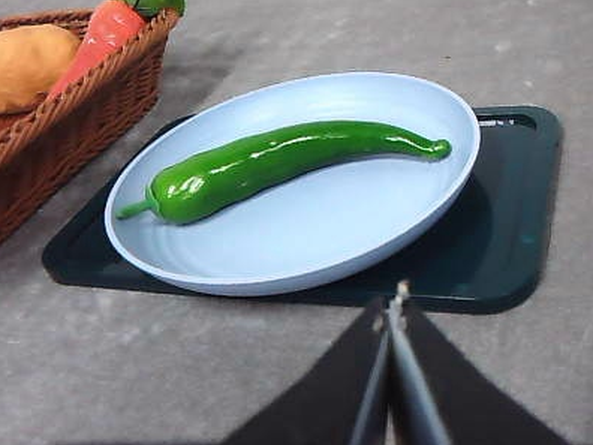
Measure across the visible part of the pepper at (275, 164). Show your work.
Real size ≈ 14.5 cm
Edges: (144, 198), (408, 131)
Apparent size = sqrt((408 - 144)^2 + (198 - 131)^2) = 272 px
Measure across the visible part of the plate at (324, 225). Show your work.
Real size ≈ 19.0 cm
Edges: (114, 245), (478, 124)
Apparent size = sqrt((478 - 114)^2 + (245 - 124)^2) = 384 px
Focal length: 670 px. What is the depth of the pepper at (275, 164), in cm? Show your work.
Distance = focal length * real size / apparent size = 670 * 14.5 / 272 = 35.7 cm
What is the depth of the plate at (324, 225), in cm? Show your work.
Distance = focal length * real size / apparent size = 670 * 19.0 / 384 = 33.2 cm
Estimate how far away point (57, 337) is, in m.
0.323
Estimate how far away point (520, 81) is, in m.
0.444
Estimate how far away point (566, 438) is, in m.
0.233
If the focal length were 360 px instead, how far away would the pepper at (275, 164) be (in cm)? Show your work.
Distance = focal length * real size / apparent size = 360 * 14.5 / 272 = 19.2 cm
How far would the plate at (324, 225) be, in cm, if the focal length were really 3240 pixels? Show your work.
Distance = focal length * real size / apparent size = 3240 * 19.0 / 384 = 160.3 cm
